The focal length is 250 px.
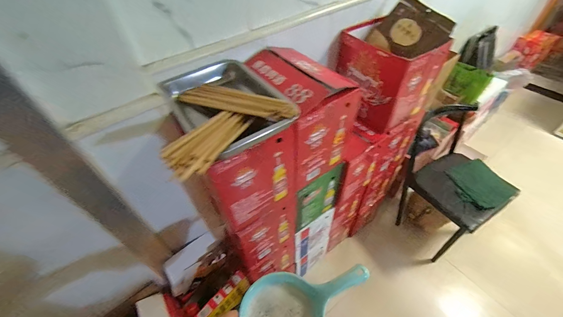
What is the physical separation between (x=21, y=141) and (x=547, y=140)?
2.801 m

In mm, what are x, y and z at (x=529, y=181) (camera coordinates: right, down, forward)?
(1920, 180, 1990)

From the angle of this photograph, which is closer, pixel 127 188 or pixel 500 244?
pixel 127 188

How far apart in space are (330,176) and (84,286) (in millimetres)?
748

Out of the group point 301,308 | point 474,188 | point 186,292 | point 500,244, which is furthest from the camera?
point 500,244

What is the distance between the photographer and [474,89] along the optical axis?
143.1 centimetres

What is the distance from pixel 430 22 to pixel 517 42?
191.1cm

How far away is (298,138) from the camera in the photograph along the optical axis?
59.3 cm

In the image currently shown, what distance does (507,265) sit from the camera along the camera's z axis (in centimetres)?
139.1

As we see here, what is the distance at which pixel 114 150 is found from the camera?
1.695ft

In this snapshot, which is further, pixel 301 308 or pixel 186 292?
pixel 186 292

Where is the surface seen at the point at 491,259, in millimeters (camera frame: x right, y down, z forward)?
(1190, 578, 1447)

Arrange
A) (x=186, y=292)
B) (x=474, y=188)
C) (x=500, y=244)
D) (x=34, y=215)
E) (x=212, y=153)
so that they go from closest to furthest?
(x=212, y=153) < (x=34, y=215) < (x=186, y=292) < (x=474, y=188) < (x=500, y=244)

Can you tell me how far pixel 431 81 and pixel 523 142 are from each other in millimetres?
1766

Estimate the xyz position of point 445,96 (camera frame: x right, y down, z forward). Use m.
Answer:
(0.934, -0.350, 1.455)

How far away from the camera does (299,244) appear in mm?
1012

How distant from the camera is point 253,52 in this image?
0.708 meters

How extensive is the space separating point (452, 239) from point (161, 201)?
1.278 m

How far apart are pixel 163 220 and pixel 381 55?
804 mm

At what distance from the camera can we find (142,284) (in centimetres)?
76.0

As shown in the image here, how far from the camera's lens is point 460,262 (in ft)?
4.958

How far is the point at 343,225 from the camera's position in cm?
128.0

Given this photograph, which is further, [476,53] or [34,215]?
[476,53]
